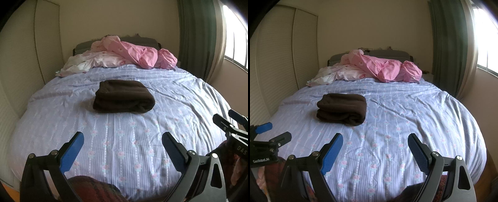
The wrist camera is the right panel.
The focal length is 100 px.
So how far away from us is the bed seen at column 389, row 124 in this picture?
a: 9.8 centimeters b: 20.7 centimeters c: 43.8 centimeters
Answer: c
Camera distance of the point at column 349, row 75?
a: 93.8 centimeters b: 173.7 centimeters
Answer: a
How far does the point at column 424, row 78 lie from the point of view of this shot?
a: 428.6 centimeters b: 201.3 centimeters
Answer: b
Can you tell how far the point at column 449, row 66 is from the camera?
a: 222.3 centimeters b: 129.3 centimeters
Answer: b
Guess how far the point at column 429, row 43 is from the lens.
a: 1619.5 centimeters b: 166.9 centimeters c: 356.0 centimeters d: 759.3 centimeters
Answer: b
need distance the bed seen at column 389, row 124 to the point at column 432, row 92
a: 31.8 centimeters b: 56.6 centimeters
Answer: b
